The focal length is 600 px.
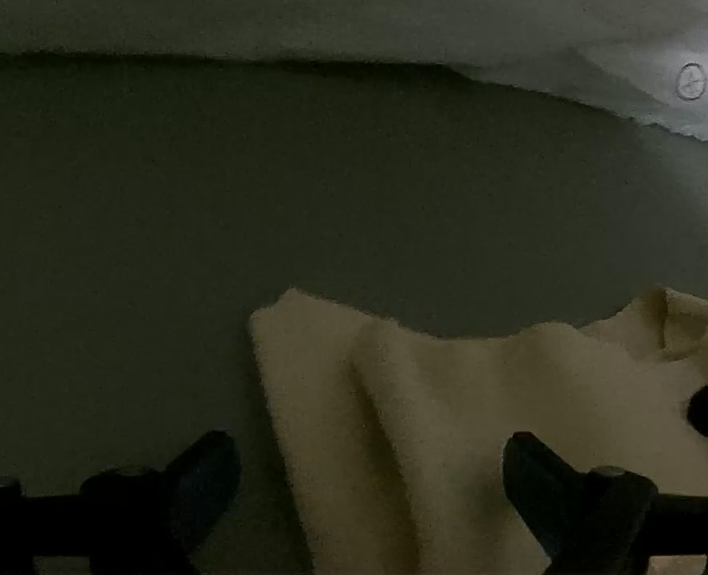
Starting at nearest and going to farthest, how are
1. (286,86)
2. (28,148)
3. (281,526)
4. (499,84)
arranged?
(281,526) → (28,148) → (286,86) → (499,84)

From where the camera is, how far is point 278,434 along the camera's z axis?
17.2cm

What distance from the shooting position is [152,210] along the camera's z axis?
0.693 ft

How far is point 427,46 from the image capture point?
300mm

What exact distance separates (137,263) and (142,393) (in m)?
0.05

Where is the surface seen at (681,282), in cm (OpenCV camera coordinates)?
(18.7, -0.3, 30.9)

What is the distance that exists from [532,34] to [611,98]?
0.334 ft

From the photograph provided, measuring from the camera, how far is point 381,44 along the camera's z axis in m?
0.29

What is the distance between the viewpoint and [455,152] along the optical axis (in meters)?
0.30

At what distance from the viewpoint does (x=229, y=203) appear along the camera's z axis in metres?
0.23

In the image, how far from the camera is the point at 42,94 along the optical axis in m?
0.23

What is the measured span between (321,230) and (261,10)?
0.366ft

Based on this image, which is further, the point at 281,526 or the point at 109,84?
the point at 109,84

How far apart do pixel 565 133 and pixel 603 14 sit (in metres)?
0.08

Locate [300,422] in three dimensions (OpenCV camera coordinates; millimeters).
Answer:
(-16, 40, 174)

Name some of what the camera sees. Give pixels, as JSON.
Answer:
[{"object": "cream cloth", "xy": [500, 426]}]

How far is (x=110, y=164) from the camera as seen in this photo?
217 mm

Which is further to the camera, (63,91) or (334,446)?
(63,91)
